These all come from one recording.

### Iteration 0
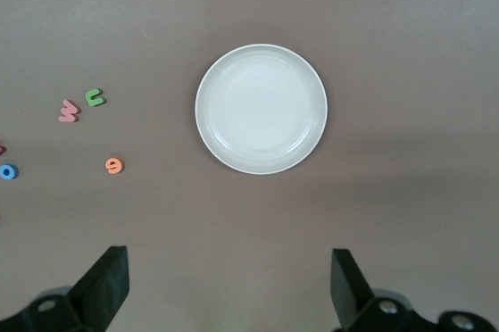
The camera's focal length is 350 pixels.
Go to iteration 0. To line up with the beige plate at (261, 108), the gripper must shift right.

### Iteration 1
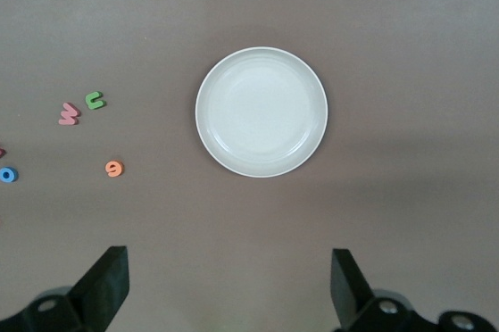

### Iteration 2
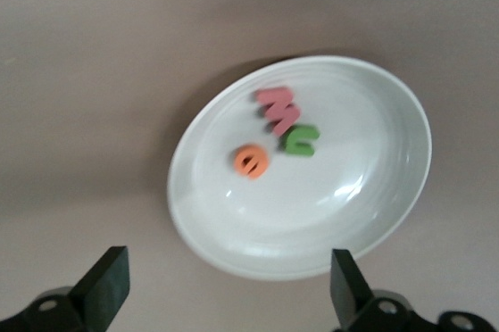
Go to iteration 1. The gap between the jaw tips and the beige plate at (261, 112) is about 15.1 inches.
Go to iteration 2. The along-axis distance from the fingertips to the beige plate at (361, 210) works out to 5.3 inches.
